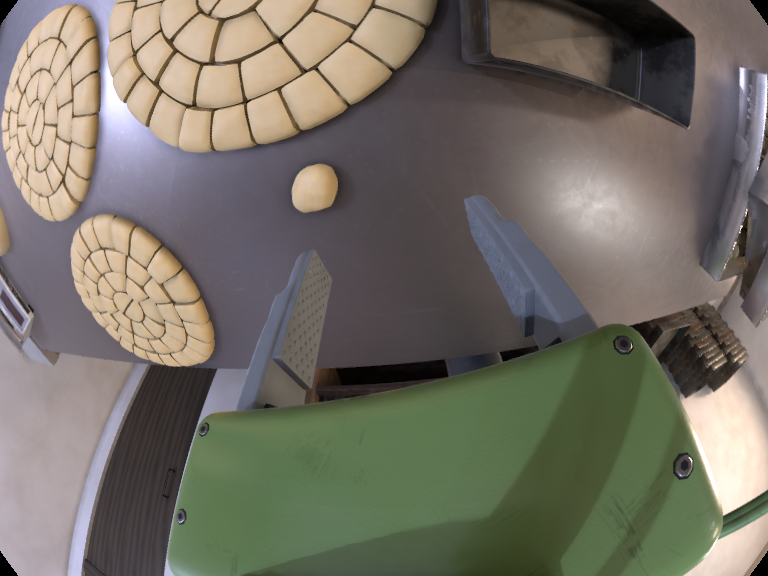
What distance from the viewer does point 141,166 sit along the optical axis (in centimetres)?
21.7

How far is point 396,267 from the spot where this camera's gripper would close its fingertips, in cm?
17.8

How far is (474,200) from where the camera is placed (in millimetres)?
119

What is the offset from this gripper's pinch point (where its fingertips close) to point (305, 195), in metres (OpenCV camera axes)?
(-0.075, -0.057, 0.093)

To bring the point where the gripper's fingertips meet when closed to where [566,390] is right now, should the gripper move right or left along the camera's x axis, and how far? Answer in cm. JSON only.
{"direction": "right", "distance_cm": 2.4}

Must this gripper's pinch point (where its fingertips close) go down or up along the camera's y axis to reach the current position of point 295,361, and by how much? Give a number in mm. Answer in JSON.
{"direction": "down", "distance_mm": 53}

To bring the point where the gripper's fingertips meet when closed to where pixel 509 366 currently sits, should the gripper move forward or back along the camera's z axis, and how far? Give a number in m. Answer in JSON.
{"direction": "back", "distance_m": 0.099}

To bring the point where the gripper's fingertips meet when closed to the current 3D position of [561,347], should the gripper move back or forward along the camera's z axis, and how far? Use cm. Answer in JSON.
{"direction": "back", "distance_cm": 10.1}

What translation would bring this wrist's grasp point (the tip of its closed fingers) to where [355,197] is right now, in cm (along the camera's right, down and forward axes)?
(-3.3, -6.3, 12.3)

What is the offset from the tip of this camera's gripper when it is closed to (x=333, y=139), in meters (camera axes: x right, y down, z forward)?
(-0.051, -0.109, 0.086)

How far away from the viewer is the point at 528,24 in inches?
5.87

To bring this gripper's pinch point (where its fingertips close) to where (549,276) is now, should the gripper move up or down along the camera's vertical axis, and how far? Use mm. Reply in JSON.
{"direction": "down", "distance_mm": 23}

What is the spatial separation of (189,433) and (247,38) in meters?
1.62

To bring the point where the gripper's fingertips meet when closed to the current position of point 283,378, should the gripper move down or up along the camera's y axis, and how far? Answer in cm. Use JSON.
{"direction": "down", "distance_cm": 5.8}

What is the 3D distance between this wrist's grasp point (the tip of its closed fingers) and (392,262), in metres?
0.17

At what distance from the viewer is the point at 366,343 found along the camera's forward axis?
403 millimetres

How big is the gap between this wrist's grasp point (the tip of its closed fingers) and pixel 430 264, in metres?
0.18

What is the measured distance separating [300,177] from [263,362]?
194mm

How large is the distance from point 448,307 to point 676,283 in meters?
0.52

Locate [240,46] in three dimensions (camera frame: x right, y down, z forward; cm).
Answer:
(-12.1, -20.3, 15.1)
